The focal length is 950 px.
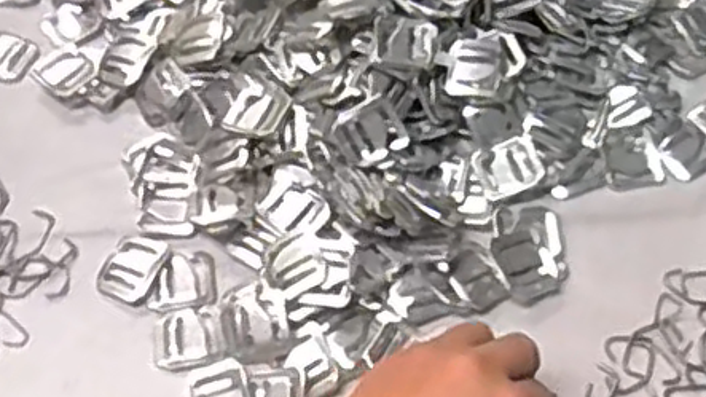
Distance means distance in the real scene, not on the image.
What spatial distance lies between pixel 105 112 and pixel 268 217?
0.13m

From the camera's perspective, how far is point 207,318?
0.48 m

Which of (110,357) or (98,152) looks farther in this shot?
(98,152)

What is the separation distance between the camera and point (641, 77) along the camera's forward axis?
0.54 metres

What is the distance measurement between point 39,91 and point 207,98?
0.10 meters

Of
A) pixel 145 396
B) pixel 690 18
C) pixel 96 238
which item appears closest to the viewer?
pixel 145 396

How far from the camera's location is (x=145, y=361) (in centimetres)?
47.0

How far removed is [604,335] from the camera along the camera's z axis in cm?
46.2

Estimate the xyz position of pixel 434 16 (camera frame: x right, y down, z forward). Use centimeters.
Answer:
(4.5, -10.1, 52.1)

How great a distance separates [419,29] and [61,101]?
0.21 meters

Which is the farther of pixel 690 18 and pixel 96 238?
pixel 690 18

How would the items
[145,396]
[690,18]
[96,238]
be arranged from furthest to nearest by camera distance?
[690,18], [96,238], [145,396]

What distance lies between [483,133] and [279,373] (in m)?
0.17

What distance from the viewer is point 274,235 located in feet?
1.61

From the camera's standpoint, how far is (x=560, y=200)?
0.50m

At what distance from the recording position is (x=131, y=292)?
489mm

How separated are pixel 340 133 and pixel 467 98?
75 mm

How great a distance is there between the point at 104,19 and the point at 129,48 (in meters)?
0.03

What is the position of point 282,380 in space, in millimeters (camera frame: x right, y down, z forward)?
(-33, 86, 454)

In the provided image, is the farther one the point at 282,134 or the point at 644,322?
the point at 282,134

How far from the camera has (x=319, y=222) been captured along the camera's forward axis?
1.604 ft

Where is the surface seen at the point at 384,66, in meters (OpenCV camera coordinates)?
(0.017, -0.070, 0.501)

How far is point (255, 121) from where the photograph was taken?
516 millimetres
